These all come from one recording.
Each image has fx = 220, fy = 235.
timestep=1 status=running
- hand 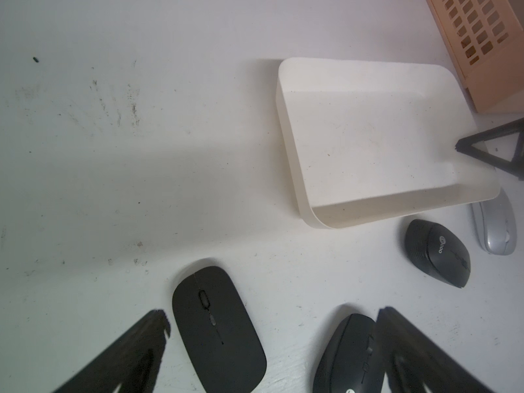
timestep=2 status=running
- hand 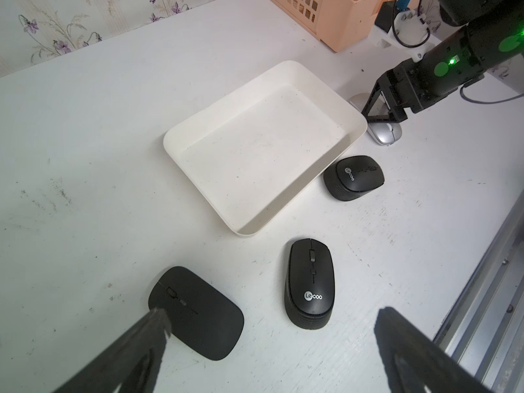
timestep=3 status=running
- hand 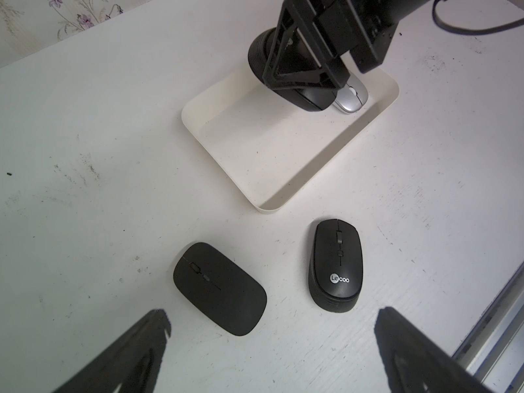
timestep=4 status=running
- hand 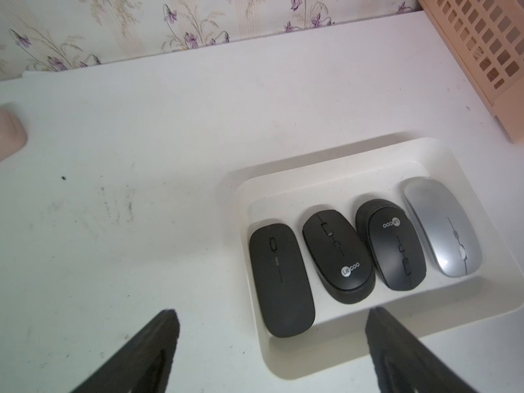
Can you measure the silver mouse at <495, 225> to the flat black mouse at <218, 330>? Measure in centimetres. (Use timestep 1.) Around 38.5 centimetres.
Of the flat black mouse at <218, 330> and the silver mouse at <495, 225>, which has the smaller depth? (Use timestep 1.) Closer: the flat black mouse
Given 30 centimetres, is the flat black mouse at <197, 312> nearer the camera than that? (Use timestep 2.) Yes
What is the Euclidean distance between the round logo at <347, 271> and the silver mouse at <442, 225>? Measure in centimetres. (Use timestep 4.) Somewhere around 12.9 centimetres.
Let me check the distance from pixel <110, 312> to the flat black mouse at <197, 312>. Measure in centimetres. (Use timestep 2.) ~10.4 centimetres
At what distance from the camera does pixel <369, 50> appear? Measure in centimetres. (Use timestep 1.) Approximately 35.4 centimetres.
